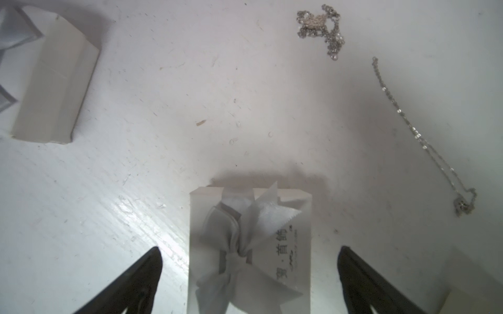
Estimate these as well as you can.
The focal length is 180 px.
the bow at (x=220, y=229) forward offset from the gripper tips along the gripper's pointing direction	0.4 inches
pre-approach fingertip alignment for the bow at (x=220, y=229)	left 0.7 inches and up 0.3 inches
